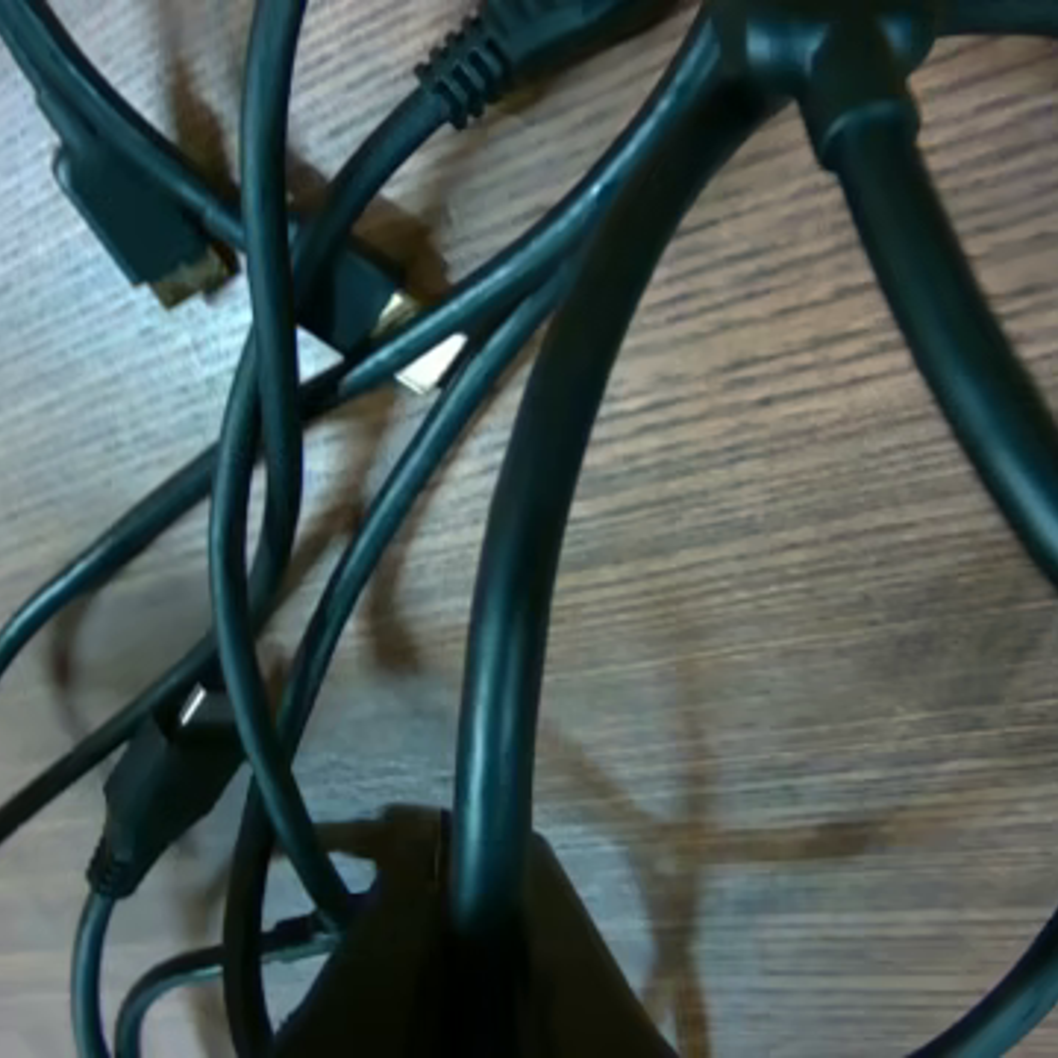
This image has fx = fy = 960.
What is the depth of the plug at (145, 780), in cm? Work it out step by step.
Real size ≈ 1.7 cm
Endpoints: (121, 757), (191, 824)
Size in the image = √((191 − 121)² + (824 − 757)²) = 97 px
Distance from the camera = focal length × real size ÷ size in the image = 960 × 1.7 ÷ 97 = 16.8 cm
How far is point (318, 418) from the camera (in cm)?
15.4
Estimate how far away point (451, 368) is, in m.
0.138
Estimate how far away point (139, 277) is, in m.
0.147
